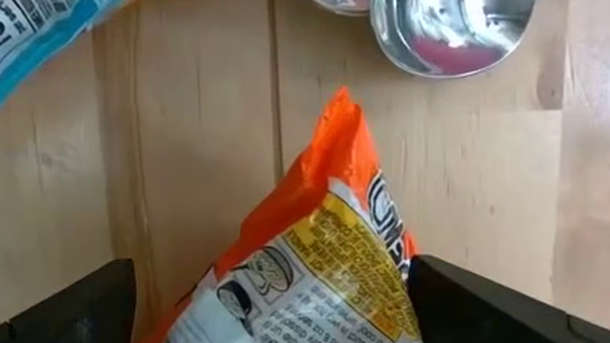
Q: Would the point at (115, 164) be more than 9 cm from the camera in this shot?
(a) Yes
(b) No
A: (a)
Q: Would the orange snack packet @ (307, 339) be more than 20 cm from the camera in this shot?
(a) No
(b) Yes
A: (a)
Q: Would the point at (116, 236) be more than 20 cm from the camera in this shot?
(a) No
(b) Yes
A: (a)
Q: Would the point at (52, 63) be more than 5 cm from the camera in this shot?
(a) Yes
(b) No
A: (a)
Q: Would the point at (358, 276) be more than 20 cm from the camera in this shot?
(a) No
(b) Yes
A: (a)
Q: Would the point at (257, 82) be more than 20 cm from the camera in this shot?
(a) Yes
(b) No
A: (b)
